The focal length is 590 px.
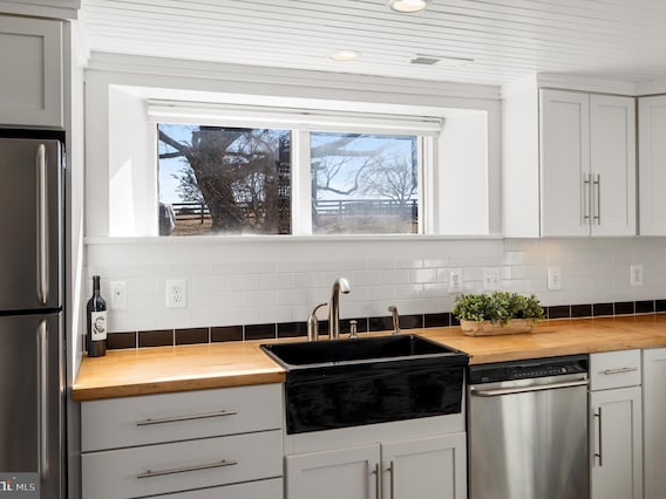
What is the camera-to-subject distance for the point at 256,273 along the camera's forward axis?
2.84 metres

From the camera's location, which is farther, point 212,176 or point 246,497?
point 212,176

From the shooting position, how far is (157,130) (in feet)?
9.48

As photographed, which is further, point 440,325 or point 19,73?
point 440,325

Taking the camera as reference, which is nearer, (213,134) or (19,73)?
(19,73)

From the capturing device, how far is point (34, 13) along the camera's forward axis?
75.5 inches

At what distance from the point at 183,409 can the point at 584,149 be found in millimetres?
2285

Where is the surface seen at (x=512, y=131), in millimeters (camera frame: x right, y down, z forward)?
(943, -617, 3107)

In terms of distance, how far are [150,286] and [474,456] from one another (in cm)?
158

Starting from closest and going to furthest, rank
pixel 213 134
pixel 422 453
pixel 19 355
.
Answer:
pixel 19 355, pixel 422 453, pixel 213 134

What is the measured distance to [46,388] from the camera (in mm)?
1889

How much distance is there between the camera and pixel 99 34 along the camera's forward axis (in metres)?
2.29

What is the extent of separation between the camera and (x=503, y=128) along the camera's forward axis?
318cm

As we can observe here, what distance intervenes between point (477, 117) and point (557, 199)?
63 centimetres

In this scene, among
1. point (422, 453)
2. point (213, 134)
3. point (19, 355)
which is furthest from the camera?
point (213, 134)

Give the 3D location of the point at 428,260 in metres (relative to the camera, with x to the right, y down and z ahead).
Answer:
(0.50, 0.06, 3.12)

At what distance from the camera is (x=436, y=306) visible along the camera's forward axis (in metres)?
3.14

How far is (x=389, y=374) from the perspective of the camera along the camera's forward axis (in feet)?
7.52

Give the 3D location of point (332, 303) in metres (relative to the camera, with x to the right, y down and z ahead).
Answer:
(0.00, 0.25, 2.75)

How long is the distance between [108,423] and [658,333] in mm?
2471

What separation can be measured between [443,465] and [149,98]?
2105 millimetres

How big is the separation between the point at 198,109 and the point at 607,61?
1.93 meters

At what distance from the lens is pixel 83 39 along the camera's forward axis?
2.31 meters
